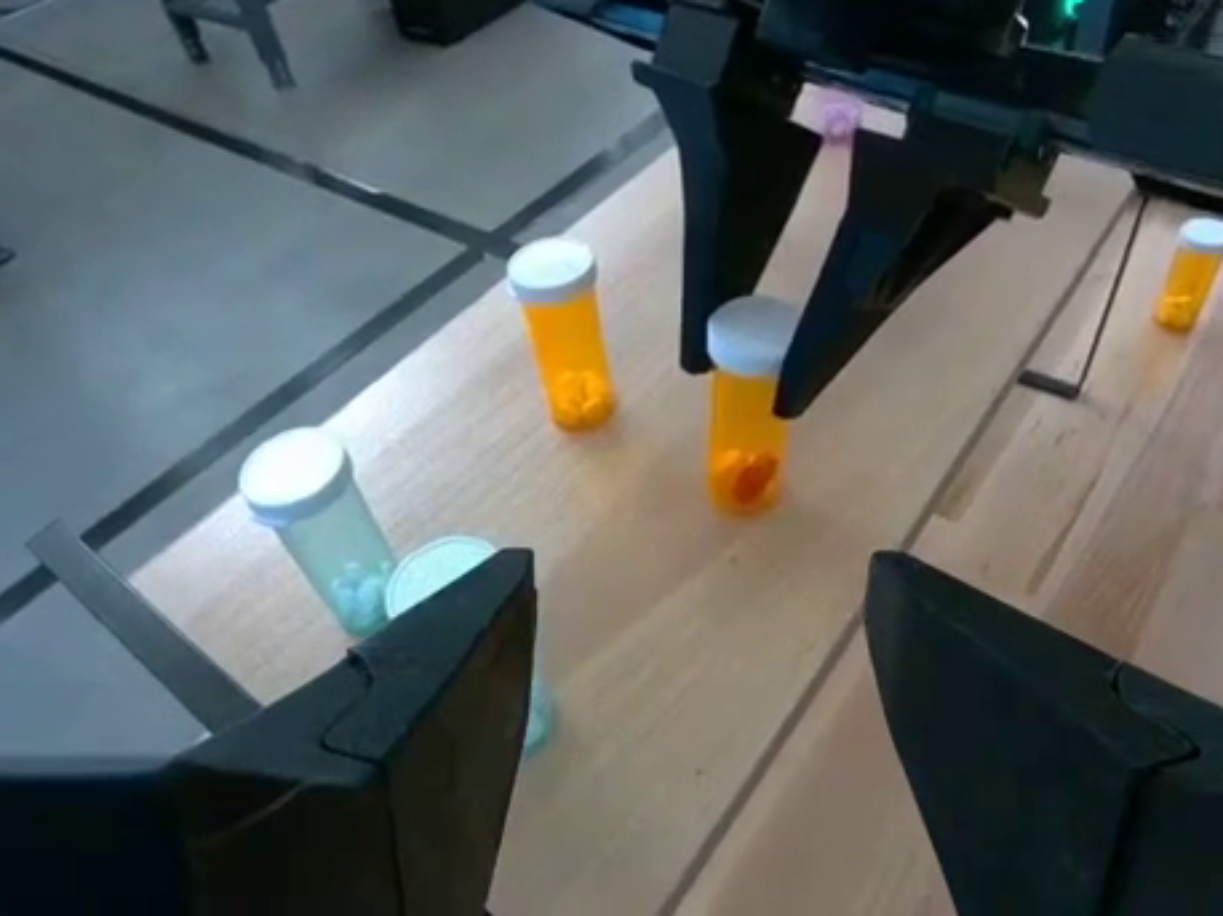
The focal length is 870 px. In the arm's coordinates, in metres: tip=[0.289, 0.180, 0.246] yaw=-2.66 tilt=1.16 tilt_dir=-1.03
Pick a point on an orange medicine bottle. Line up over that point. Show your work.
Orange medicine bottle: at (743, 436)
Spot straight below the gripper: (753, 895)
Gap right in the image: about 0.008 m
Gap up in the image: about 0.113 m
Image right, in the arm's axes = (cos(yaw), sin(yaw)) = (cos(-2.66), sin(-2.66)) = (-0.886, -0.463)
Image up, in the arm's axes = (-sin(yaw), cos(yaw)) = (0.463, -0.886)
Move = gap right * image right + gap up * image up = 0.008 * (-0.886, -0.463) + 0.113 * (0.463, -0.886) = (0.045, -0.104) m
Target = tip + move = (0.289, 0.180) + (0.045, -0.104) = (0.334, 0.076) m
Distance to move = sqrt(0.045^2 + (-0.104)^2) = 0.113 m
Lined up already (within 0.02 m)? 0.113 >= 0.02, so no
